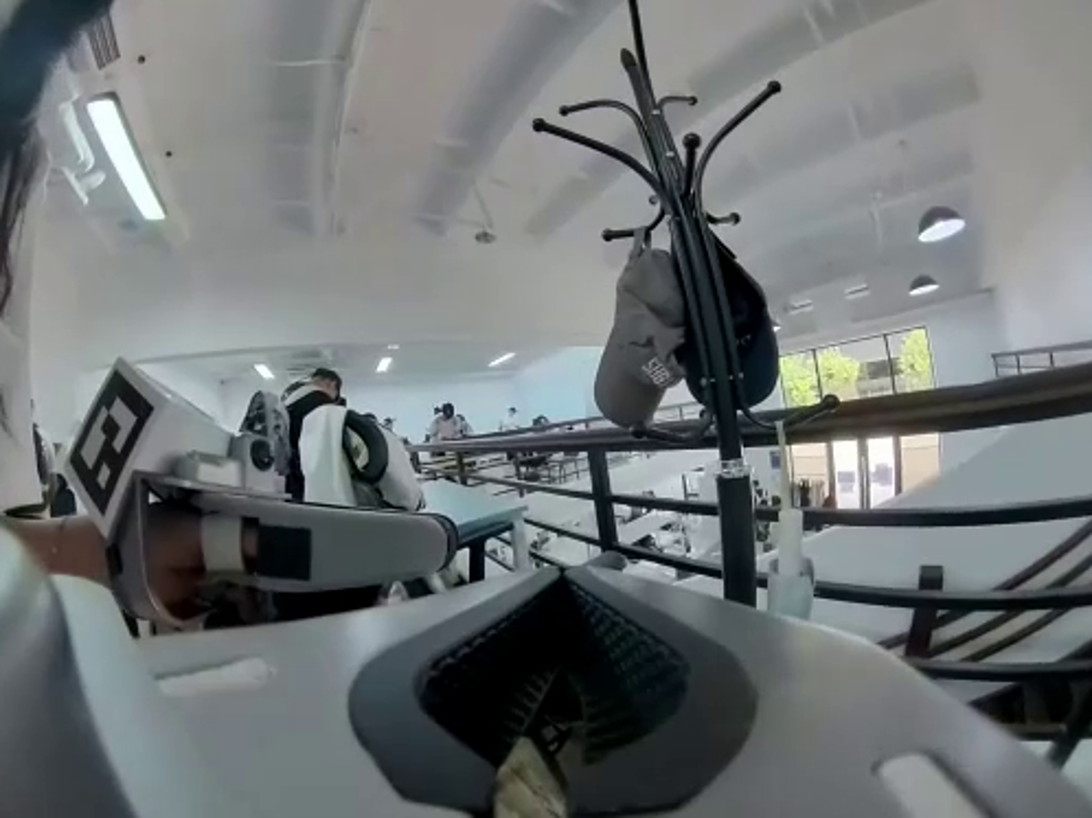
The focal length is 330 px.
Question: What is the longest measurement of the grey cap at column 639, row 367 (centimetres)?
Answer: roughly 26.7 cm

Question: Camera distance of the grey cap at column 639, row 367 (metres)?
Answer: roughly 0.457 m

